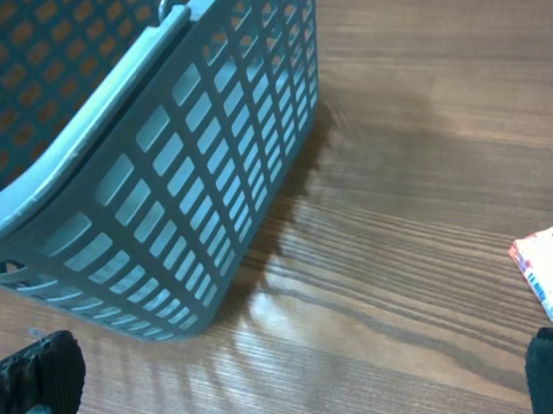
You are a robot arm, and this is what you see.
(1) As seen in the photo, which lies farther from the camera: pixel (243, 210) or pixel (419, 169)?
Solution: pixel (419, 169)
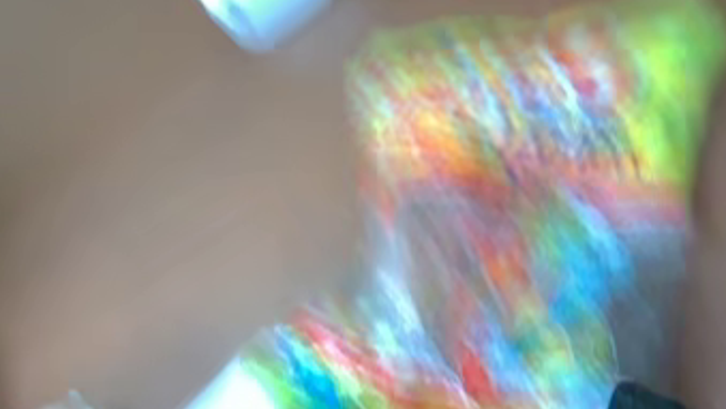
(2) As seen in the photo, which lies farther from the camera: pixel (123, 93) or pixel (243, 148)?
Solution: pixel (123, 93)
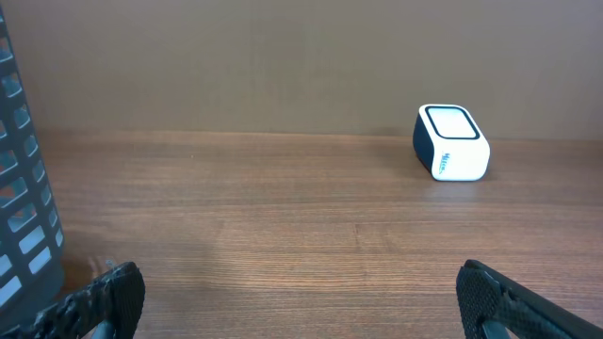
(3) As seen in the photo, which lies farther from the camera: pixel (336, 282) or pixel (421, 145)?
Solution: pixel (421, 145)
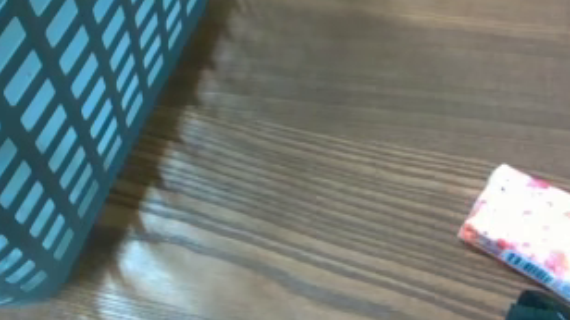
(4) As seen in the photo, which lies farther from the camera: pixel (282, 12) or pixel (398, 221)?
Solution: pixel (282, 12)
